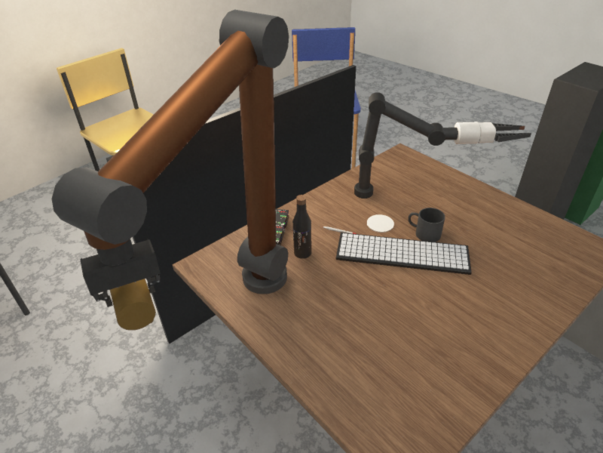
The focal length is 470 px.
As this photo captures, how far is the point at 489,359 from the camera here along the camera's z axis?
1.257 metres

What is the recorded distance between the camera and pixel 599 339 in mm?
2049

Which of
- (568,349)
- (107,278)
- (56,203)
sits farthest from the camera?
(568,349)

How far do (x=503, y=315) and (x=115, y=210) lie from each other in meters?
1.109

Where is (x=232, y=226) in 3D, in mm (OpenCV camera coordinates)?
(-312, 2, 2118)

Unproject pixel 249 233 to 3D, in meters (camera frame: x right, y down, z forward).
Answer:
(-0.153, 0.021, 1.367)

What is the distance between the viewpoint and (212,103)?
951mm

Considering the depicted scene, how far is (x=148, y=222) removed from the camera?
1.797 m

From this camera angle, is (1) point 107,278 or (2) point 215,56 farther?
(2) point 215,56

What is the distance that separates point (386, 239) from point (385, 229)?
0.065m

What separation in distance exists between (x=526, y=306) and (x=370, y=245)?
0.507 meters

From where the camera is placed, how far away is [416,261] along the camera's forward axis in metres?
1.524

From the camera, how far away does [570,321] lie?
4.421 feet

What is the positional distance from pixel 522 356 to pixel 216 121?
51.02 inches

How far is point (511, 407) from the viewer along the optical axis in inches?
76.03

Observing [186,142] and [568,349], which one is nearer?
[186,142]

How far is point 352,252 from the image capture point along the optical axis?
1565 mm
